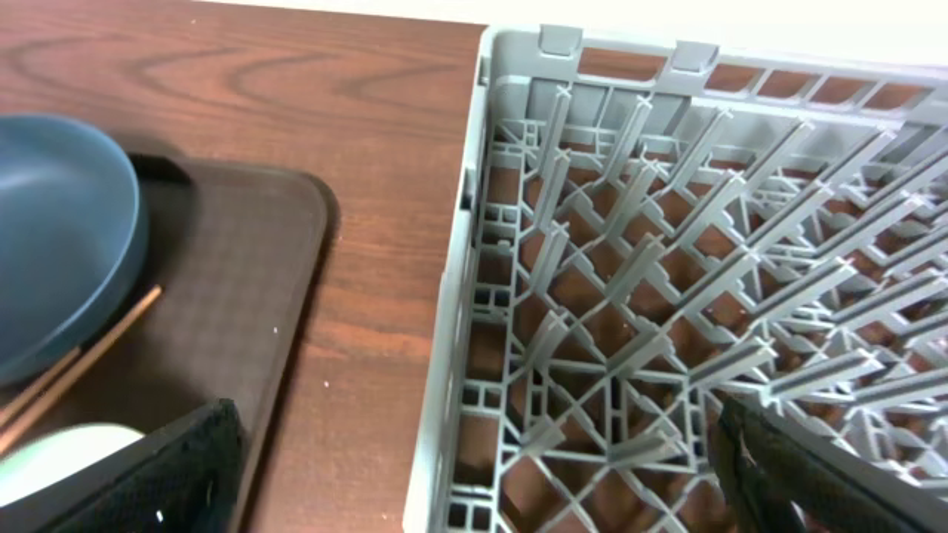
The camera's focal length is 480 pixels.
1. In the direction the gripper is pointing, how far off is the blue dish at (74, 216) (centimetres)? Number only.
26.3
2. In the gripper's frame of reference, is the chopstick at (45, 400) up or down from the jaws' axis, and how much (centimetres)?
down by 12.7
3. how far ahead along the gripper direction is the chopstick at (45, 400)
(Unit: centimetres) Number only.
15.8
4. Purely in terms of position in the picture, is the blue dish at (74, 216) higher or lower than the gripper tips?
higher
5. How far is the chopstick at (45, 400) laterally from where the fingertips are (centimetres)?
left by 26.2
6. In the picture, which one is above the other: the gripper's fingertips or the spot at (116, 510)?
the gripper's fingertips
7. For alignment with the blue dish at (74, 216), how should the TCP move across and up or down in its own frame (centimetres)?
left by 29.6, down by 4.4
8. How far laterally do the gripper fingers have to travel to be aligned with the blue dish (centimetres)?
left by 29.6
